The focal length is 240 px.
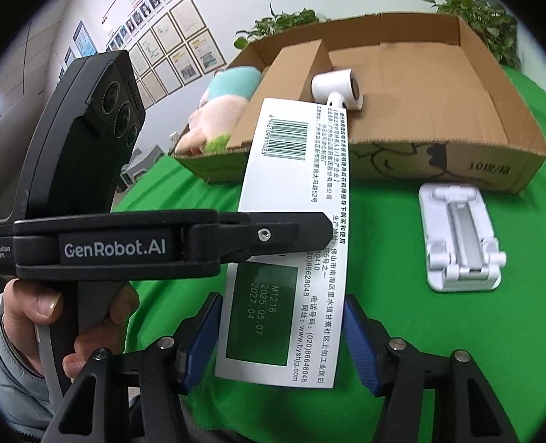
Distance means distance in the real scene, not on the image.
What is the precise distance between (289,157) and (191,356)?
11.3 centimetres

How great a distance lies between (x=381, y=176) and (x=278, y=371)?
0.202 m

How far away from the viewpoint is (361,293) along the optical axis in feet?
0.533

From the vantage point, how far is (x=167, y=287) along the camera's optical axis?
242 mm

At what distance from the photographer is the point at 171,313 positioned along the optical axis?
215mm

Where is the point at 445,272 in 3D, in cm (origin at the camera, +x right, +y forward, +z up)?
(11.9, 12.7, -3.3)

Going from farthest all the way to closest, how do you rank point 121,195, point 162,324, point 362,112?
point 121,195
point 362,112
point 162,324

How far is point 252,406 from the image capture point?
0.426 ft

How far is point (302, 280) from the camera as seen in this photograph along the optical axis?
110 millimetres

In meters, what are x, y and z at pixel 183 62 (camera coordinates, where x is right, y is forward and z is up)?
(-0.702, 1.413, 1.245)

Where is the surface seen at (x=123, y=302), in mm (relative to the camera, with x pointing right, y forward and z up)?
(-82, 103, -43)

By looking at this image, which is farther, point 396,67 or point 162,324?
point 396,67

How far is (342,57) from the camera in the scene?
1.187 ft

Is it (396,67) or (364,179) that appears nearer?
(364,179)

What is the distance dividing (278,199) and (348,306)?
65 millimetres

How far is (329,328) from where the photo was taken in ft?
0.337

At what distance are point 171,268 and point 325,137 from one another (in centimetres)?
11.9

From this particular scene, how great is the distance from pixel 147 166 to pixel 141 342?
1898mm

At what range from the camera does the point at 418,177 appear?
19.8cm

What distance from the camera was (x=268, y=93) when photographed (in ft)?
0.935

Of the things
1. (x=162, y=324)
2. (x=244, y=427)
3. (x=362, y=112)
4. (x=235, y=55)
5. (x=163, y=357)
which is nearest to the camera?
(x=163, y=357)

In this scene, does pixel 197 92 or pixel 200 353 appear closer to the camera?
pixel 200 353

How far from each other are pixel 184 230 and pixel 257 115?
0.239 meters
